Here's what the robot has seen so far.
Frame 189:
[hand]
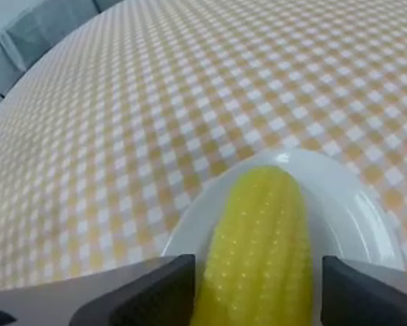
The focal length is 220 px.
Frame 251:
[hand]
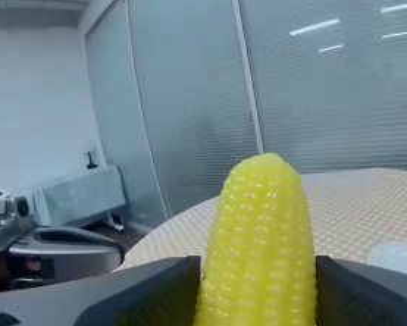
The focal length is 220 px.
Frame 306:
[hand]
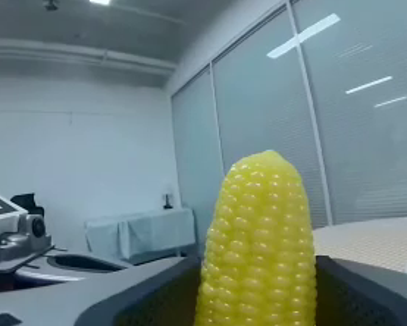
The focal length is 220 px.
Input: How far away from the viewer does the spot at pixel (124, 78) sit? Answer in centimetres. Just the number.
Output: 306
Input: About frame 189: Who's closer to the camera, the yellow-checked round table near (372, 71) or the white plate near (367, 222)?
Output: white plate
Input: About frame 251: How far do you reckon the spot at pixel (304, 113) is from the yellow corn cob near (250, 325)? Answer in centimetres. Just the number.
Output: 101
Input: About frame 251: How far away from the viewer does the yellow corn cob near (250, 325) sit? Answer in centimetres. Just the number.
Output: 8
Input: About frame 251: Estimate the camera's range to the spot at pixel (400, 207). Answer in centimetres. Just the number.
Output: 41
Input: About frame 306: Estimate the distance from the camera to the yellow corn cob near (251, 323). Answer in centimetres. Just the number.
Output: 7
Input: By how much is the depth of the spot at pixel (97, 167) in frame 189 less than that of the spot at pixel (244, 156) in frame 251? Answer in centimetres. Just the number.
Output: 104
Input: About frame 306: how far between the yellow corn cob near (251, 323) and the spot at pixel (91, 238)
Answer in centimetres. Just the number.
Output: 256
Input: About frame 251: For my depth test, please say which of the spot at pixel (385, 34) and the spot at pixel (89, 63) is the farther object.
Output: spot at pixel (89, 63)
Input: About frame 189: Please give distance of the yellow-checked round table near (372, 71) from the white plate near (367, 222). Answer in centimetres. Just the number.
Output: 15
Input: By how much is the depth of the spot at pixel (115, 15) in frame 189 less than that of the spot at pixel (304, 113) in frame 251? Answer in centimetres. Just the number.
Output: 48
